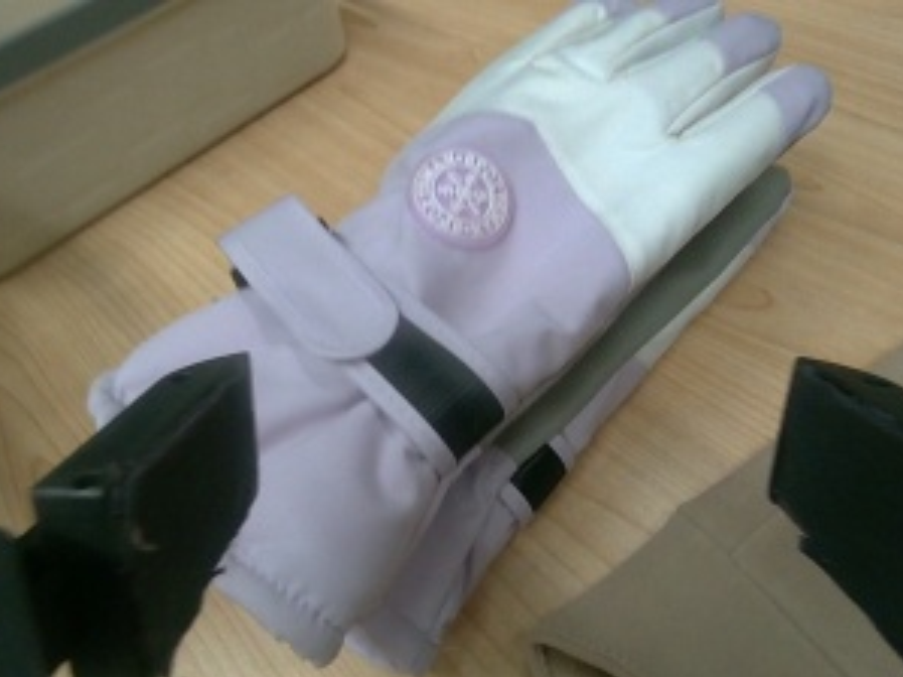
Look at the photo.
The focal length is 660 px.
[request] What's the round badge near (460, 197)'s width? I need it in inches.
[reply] Just about 1.0 in.
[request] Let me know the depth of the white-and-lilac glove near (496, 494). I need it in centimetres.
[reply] Around 17.8 cm.
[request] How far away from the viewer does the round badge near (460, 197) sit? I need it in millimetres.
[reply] Its depth is about 175 mm.
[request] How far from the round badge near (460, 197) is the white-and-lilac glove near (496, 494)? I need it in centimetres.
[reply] ~8.0 cm
